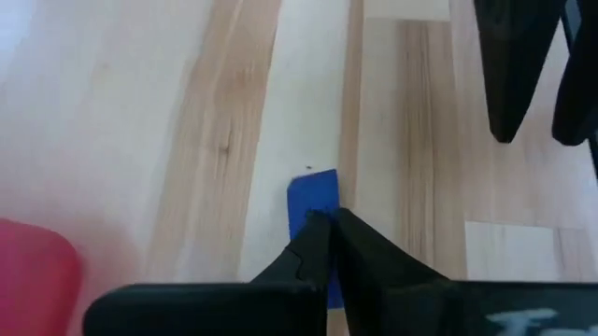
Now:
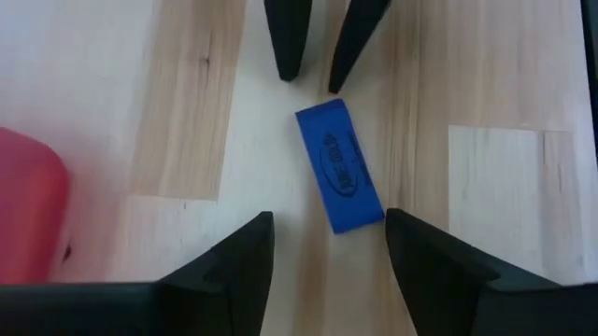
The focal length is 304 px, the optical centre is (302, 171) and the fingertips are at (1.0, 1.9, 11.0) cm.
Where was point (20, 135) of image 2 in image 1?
[24, 225]
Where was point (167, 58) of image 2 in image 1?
[188, 144]
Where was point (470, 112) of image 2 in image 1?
[485, 207]
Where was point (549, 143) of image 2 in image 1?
[566, 241]
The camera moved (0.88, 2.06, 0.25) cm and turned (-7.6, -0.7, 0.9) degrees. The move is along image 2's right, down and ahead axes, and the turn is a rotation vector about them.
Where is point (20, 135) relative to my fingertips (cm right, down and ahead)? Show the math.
In image 1: (24, 225)
Lens distortion: small
Without the rotation = (24, 225) rotated by (7.6, 0.7, -0.9) degrees = (35, 188)
Parallax in y = 188 - 135 = 53 px
Pixels from centre = 188 - 171 = 17 px
Depth = (focal length × move down - pixels from centre × move ahead) / parallax = (304 × 2.06 - 17 × 0.25) / 53 = (626.24 - 4.25) / 53 = 621.99 / 53 = 11.7 cm
Right of the camera = (x - centre x) × depth / focal length = (20 - 302) × 11.7 / 304 = -10.9 cm
Down from the camera = (y - centre y) × depth / focal length = (135 - 171) × 11.7 / 304 = -1.4 cm
Offset = (right, down, depth) - fingertips = (-10.9, -1.4, 11.7) - (1.0, 1.9, 11.0) = (-11.9, -3.3, 0.7) cm
Between the fingers? no
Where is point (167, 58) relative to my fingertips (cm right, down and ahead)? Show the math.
In image 1: (188, 144)
Lens distortion: small
Without the rotation = (188, 144) rotated by (7.6, 0.7, -0.9) degrees = (189, 105)
Parallax in y = 105 - 58 = 47 px
Pixels from centre = 105 - 171 = -66 px
Depth = (focal length × move down - pixels from centre × move ahead) / parallax = (304 × 2.06 - (-66) × 0.25) / 47 = (626.24 - (-16.5)) / 47 = 642.74 / 47 = 13.7 cm
Right of the camera = (x - centre x) × depth / focal length = (167 - 302) × 13.7 / 304 = -6.1 cm
Down from the camera = (y - centre y) × depth / focal length = (58 - 171) × 13.7 / 304 = -5.1 cm
Offset = (right, down, depth) - fingertips = (-6.1, -5.1, 13.7) - (1.0, 1.9, 11.0) = (-7.1, -7.0, 2.7) cm
Between the fingers? no
